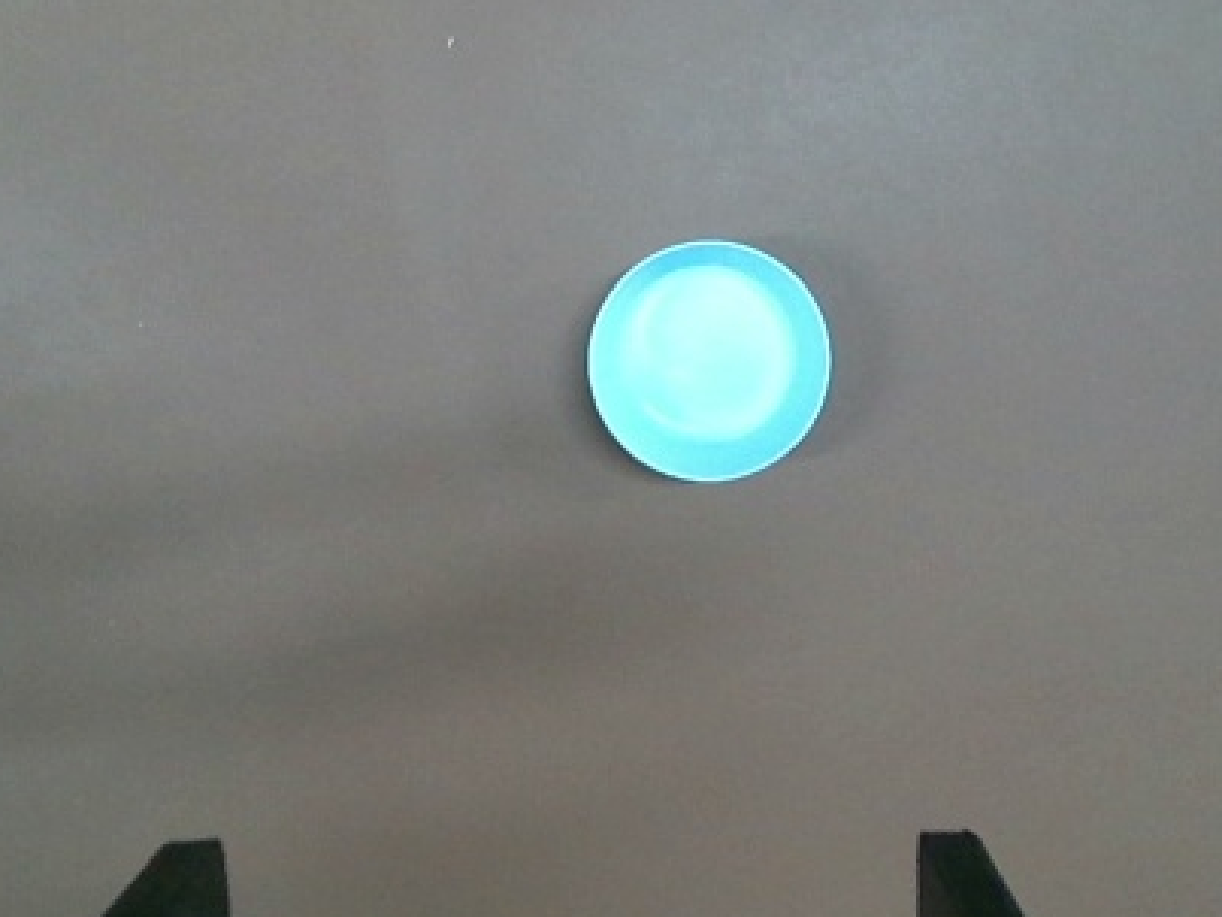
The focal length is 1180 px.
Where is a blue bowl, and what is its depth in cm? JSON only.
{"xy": [709, 358], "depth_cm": 62.7}
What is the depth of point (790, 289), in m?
0.596
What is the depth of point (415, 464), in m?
0.641
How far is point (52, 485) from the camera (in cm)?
64.8
